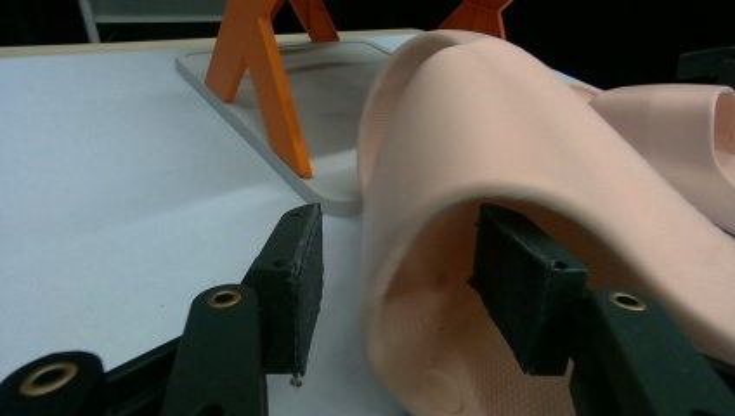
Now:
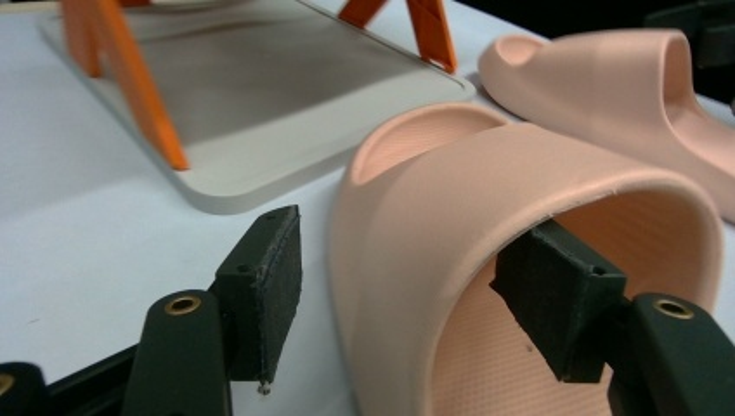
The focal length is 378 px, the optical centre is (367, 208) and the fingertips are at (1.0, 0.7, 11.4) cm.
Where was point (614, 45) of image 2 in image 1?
[667, 97]
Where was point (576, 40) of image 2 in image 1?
[630, 91]
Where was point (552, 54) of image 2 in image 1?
[607, 102]
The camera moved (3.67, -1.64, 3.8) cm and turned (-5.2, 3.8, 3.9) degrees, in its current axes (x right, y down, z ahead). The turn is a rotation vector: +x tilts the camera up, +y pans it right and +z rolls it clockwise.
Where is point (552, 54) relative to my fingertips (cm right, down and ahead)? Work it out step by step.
In image 1: (607, 102)
Lens distortion: small, but the shift is too small to rely on once the turn is undone
Depth ≈ 27.7 cm
Right of the camera ≈ 13.7 cm
Down from the camera ≈ -11.4 cm
Offset = (right, down, depth) - fingertips = (13.7, -11.4, 27.7) - (1.0, 0.7, 11.4) = (12.7, -12.1, 16.3) cm
Would closing now pinch that exact spot? no
